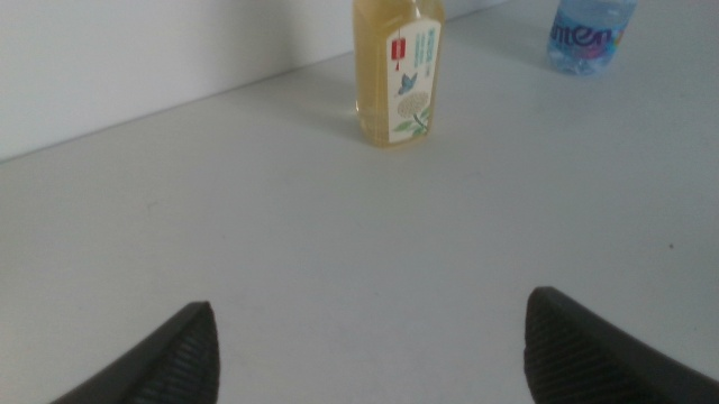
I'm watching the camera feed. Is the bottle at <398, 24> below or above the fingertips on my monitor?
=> The bottle at <398, 24> appears above the fingertips in the photo.
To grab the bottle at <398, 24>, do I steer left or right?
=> Right, as far as I can tell.
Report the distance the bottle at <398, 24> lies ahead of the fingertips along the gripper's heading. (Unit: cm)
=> Around 26.3 cm forward.
